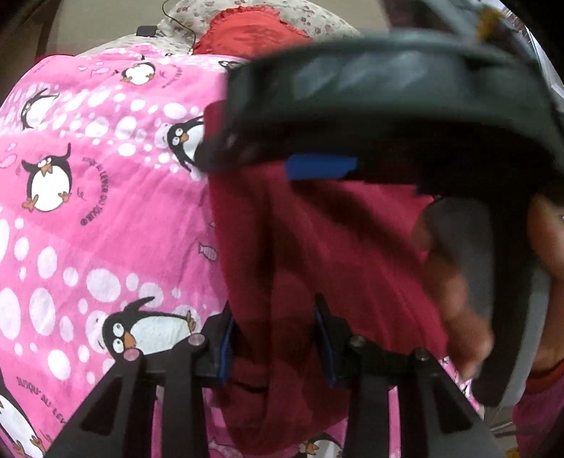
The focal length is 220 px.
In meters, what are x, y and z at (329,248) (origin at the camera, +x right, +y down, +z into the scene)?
(0.033, 0.013, 0.151)

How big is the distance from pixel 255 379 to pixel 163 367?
49 mm

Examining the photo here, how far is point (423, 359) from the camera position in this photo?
0.062m

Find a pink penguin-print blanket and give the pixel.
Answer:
(103,211)

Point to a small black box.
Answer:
[146, 30]

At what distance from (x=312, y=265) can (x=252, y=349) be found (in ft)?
0.188

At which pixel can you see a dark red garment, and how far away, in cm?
(320, 247), 14.3 cm

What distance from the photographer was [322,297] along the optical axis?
0.111 metres

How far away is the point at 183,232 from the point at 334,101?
0.114 m

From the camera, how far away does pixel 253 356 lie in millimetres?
92

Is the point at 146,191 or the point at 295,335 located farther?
the point at 146,191

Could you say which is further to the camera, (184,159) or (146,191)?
(184,159)

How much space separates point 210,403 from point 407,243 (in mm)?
220

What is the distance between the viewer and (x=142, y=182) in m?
0.117

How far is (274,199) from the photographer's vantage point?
126 millimetres

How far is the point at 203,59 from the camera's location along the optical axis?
18.9cm

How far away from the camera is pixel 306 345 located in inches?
3.83

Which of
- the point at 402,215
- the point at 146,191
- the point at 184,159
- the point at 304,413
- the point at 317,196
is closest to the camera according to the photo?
the point at 304,413

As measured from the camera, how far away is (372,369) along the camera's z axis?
61 mm

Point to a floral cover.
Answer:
[320, 17]

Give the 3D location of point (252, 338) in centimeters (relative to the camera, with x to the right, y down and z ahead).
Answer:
(-1.4, 5.1, 9.4)
